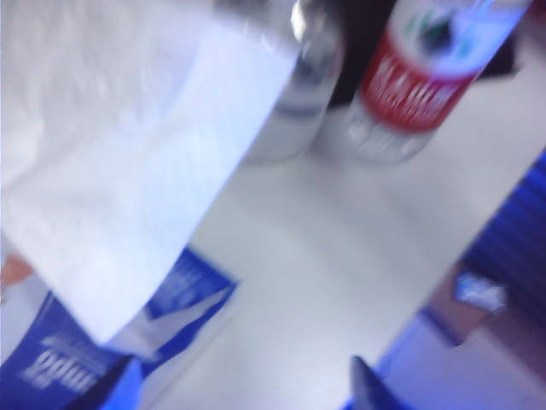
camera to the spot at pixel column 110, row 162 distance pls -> approximately 12 cm
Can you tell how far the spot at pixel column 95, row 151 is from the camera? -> approximately 12 cm
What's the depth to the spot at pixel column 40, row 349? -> approximately 14 cm
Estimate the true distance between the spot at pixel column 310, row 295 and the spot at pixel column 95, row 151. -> approximately 15 cm
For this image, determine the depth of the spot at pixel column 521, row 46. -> approximately 40 cm
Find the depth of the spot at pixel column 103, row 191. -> approximately 12 cm
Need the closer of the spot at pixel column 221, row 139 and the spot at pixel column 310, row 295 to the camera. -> the spot at pixel column 221, row 139
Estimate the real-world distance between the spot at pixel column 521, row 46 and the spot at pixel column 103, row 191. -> approximately 44 cm
